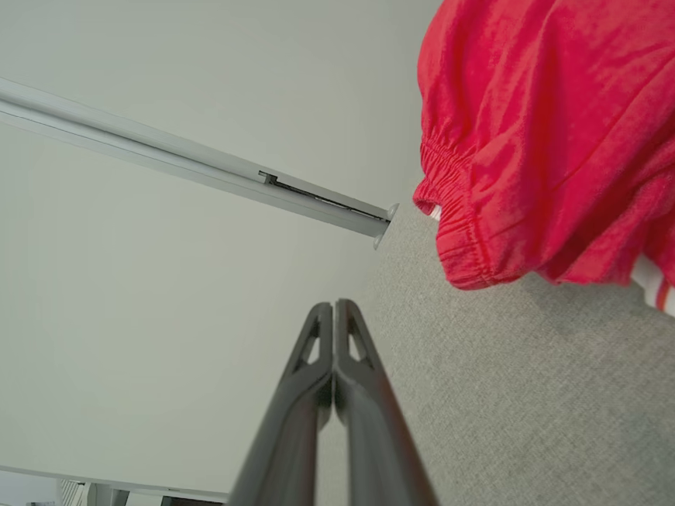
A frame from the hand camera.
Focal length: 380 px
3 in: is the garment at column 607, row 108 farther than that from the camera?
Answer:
yes
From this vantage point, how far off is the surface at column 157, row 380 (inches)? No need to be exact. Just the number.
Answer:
35
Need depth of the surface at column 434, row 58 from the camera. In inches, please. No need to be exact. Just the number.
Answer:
8
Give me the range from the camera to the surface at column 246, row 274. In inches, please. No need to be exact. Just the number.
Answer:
31
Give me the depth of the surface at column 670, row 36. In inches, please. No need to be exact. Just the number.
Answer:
4
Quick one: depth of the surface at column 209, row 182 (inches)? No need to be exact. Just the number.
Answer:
27
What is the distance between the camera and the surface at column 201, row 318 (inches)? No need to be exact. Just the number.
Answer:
33
